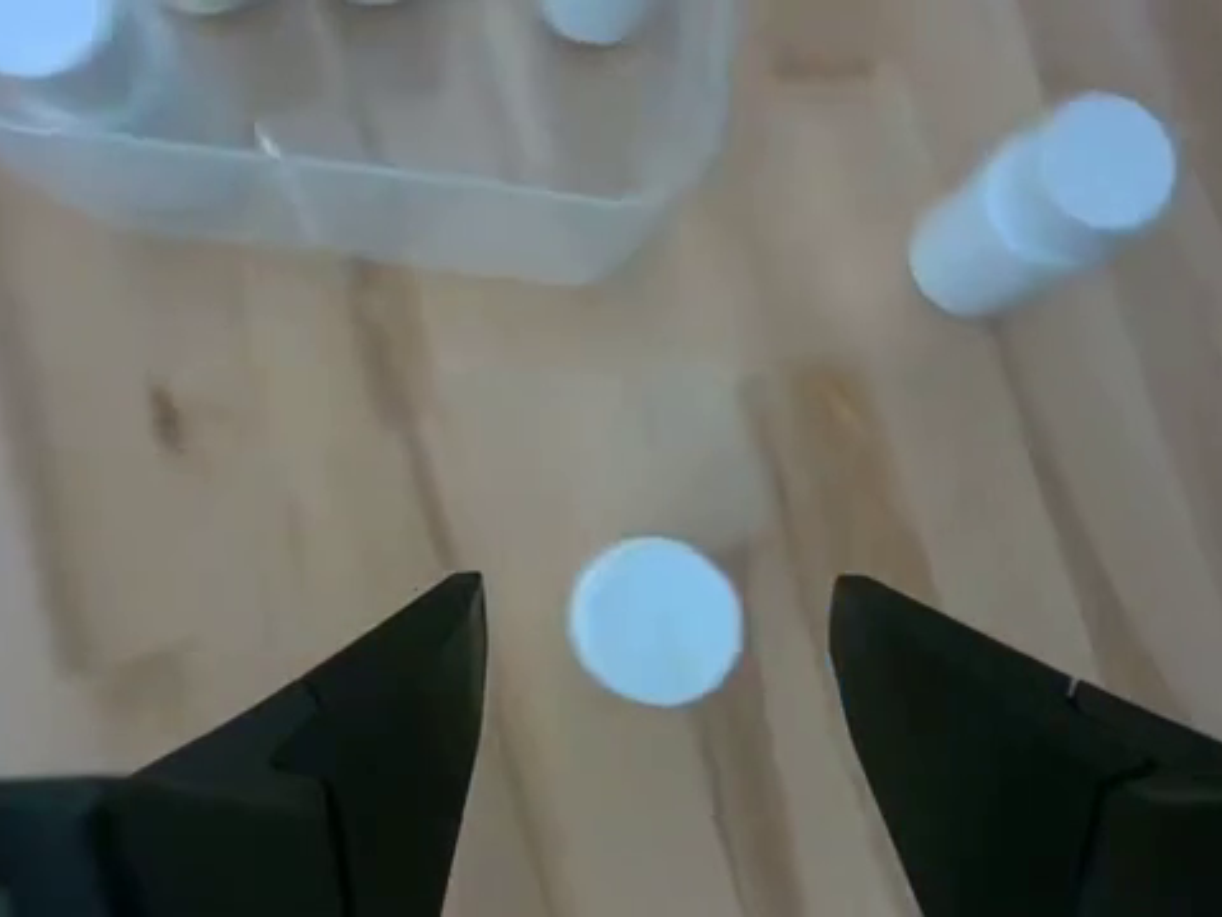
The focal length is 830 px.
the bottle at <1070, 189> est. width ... 4 centimeters
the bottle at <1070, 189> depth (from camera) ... 22 centimeters
